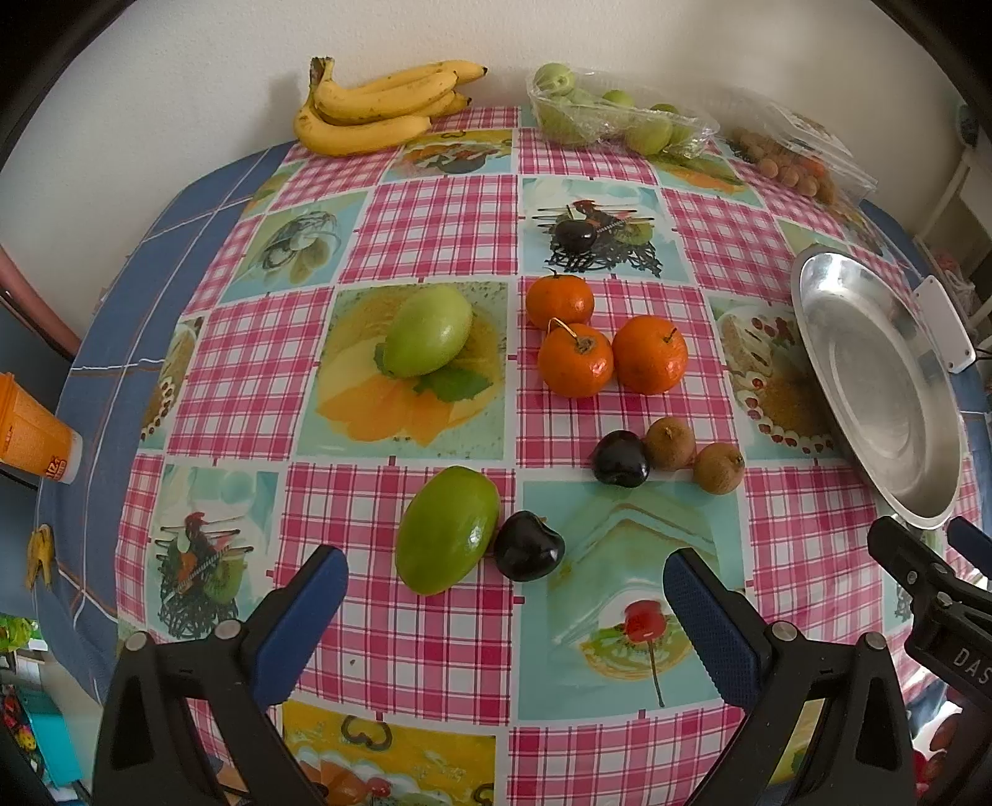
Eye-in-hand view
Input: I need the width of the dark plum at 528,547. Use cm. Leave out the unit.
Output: 2.8
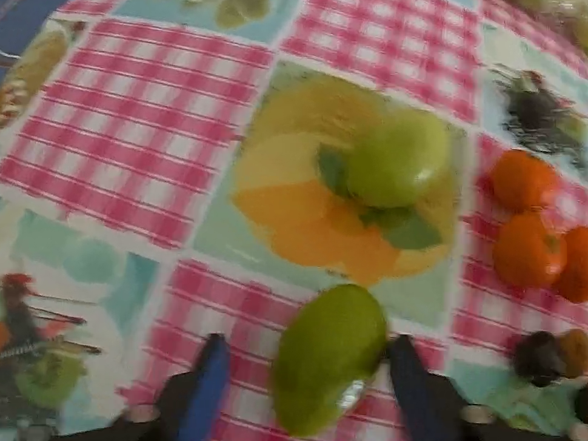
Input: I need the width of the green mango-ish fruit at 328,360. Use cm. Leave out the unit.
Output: 2.8
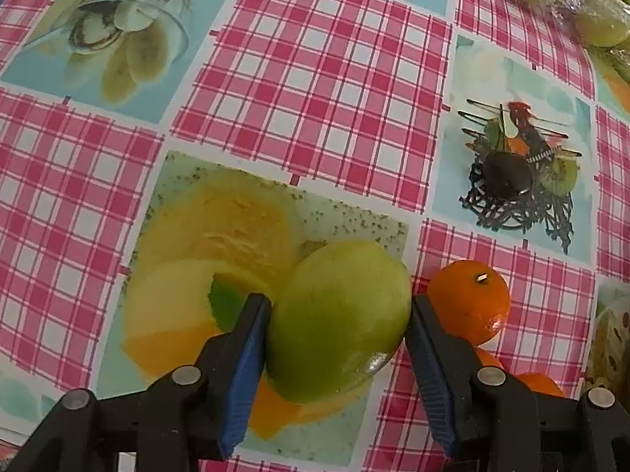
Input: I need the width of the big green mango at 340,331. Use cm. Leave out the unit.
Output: 3.7
